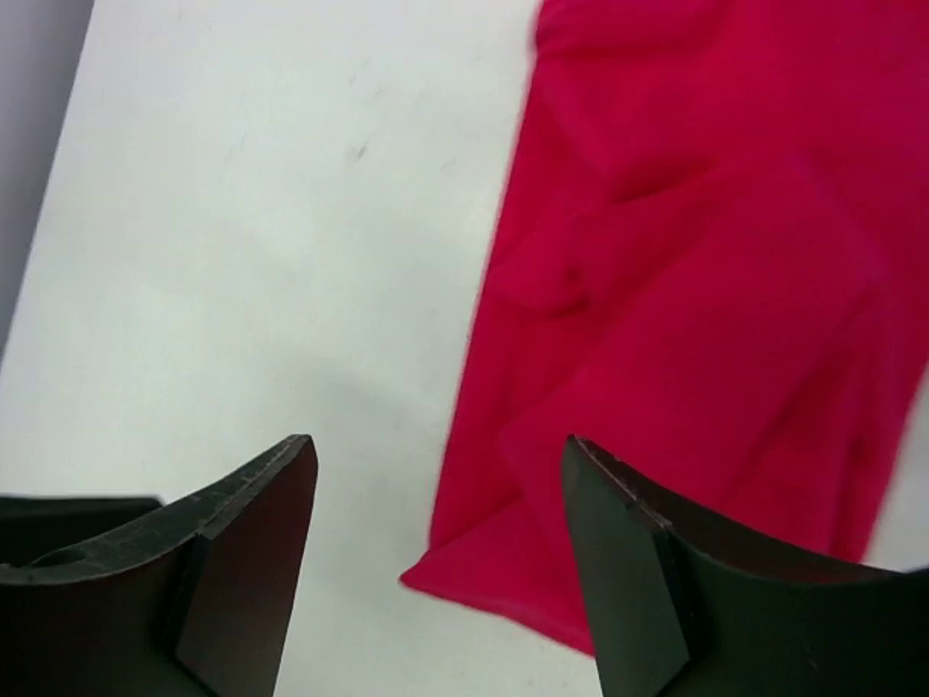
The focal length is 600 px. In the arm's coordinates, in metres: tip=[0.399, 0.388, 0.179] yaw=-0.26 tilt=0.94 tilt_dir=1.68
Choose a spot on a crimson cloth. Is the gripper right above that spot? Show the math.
Crimson cloth: at (703, 304)
Where the gripper would land: (580, 408)
Offset right in the picture ≈ 0.053 m
Offset up in the picture ≈ 0.045 m
Picture right, in the arm's axes = (cos(yaw), sin(yaw)) = (cos(-0.26), sin(-0.26)) = (0.966, -0.257)
Picture up, in the arm's axes = (-sin(yaw), cos(yaw)) = (0.257, 0.966)
Move = offset right × picture right + offset up × picture up = 0.053 × (0.966, -0.257) + 0.045 × (0.257, 0.966) = (0.063, 0.030) m
Target = tip + move = (0.399, 0.388) + (0.063, 0.030) = (0.462, 0.418) m
Distance to move = √(0.063² + 0.030²) = 0.070 m
Lined up (within 0.02 m)? 0.070 ≥ 0.02, so no
